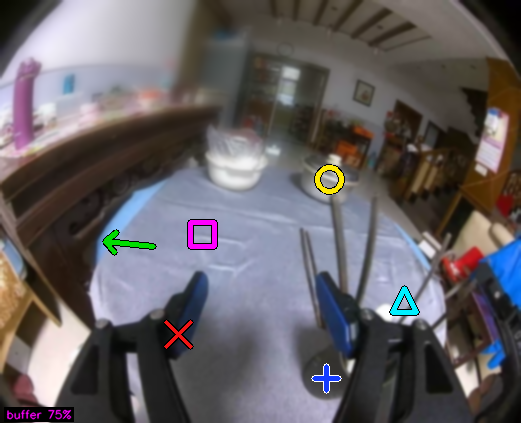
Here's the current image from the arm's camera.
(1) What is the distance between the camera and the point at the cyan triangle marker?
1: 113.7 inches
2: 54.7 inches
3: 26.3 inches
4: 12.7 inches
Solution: 4: 12.7 inches
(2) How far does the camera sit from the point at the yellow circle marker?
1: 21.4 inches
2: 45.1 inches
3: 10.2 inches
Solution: 1: 21.4 inches
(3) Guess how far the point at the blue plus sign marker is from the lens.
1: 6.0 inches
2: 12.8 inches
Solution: 1: 6.0 inches
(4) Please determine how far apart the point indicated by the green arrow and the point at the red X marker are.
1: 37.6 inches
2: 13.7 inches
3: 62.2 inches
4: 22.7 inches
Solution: 2: 13.7 inches
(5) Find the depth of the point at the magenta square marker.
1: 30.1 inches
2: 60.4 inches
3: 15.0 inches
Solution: 3: 15.0 inches
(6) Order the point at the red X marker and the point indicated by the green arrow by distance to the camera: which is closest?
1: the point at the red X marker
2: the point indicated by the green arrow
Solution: 1: the point at the red X marker
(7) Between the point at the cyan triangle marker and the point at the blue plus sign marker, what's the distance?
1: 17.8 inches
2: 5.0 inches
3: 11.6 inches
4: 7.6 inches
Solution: 3: 11.6 inches
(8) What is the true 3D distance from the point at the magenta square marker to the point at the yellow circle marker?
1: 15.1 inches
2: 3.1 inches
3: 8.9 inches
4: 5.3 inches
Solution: 1: 15.1 inches
